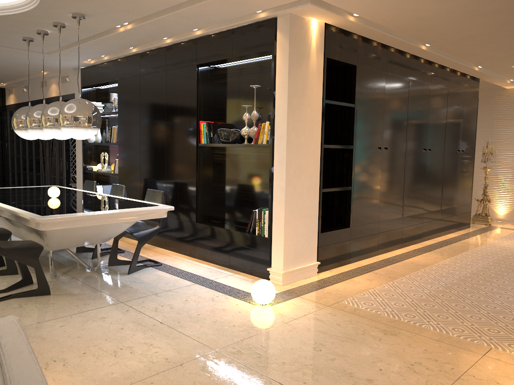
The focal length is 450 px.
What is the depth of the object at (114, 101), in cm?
698.9
